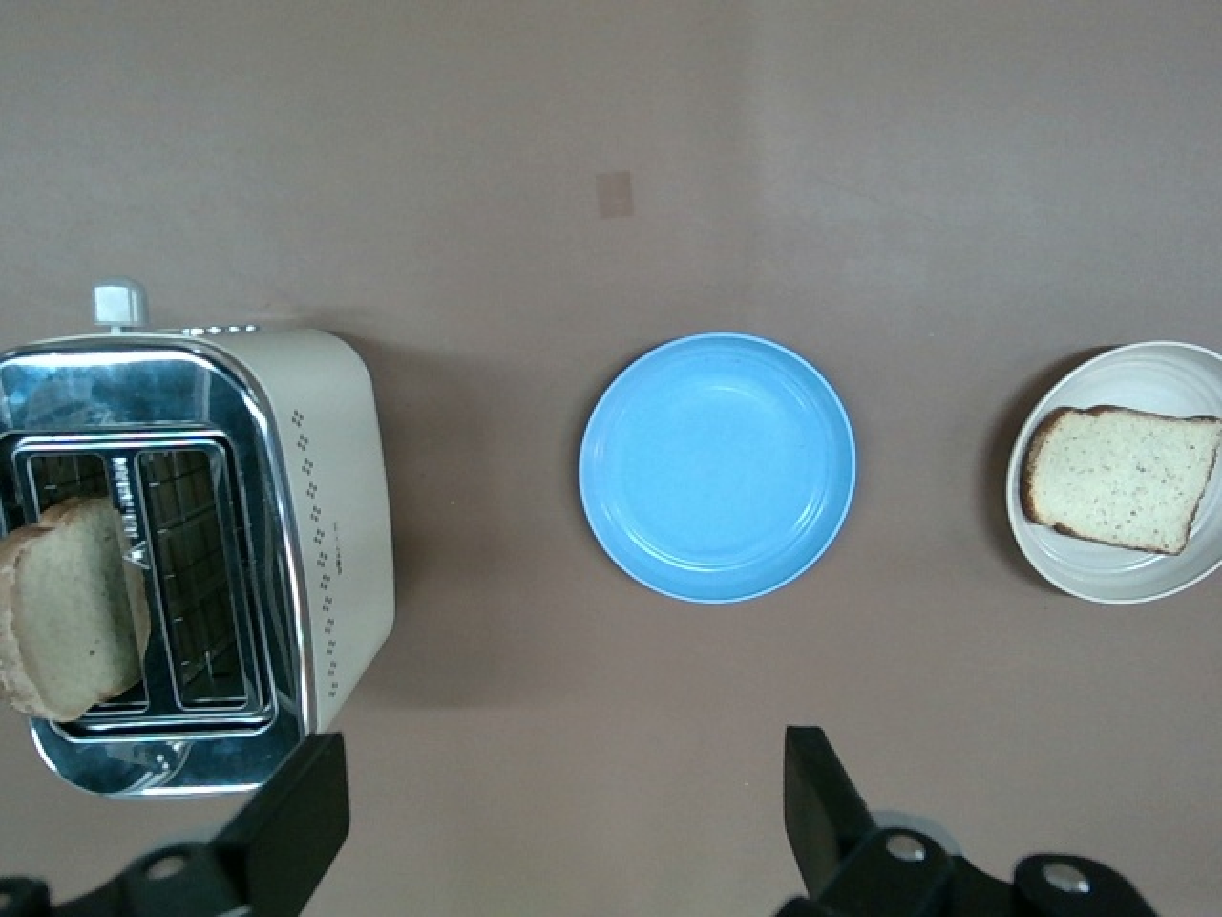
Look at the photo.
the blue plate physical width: 198mm
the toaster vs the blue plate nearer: The toaster
